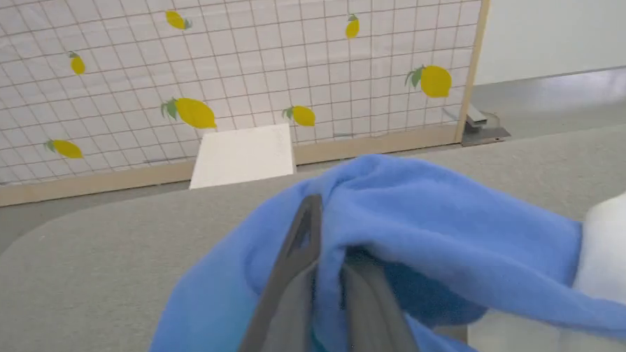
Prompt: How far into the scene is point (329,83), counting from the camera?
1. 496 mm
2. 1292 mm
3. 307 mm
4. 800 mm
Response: 4.

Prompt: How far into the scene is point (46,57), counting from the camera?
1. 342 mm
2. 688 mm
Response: 2.

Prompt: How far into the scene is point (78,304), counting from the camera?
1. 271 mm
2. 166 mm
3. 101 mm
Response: 1.

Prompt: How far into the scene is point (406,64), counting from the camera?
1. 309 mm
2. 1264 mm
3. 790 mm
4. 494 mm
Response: 3.

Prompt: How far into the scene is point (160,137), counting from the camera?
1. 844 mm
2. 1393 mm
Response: 1.

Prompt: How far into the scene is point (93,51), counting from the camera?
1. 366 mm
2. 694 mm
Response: 2.

